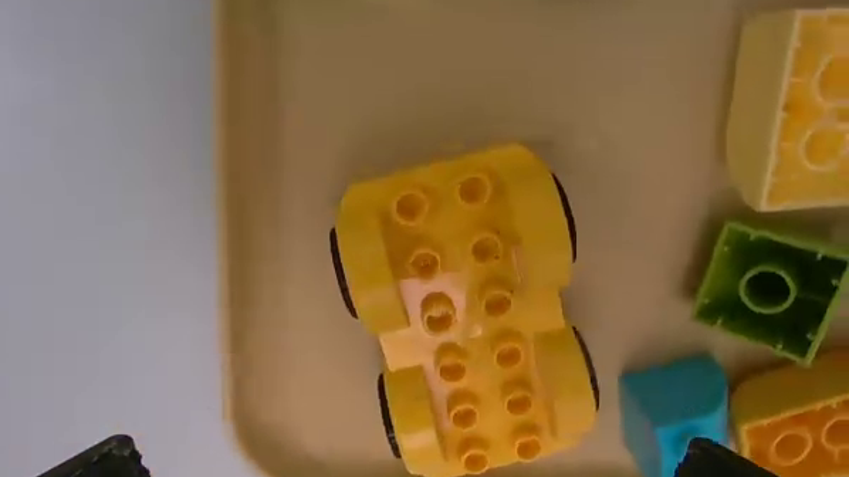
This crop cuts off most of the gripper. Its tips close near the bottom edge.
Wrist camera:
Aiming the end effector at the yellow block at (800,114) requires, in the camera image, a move up.
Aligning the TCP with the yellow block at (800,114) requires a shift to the right.
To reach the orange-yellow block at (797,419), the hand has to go right.
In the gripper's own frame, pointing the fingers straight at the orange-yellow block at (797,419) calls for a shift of 12.1 cm right and 4.5 cm down.
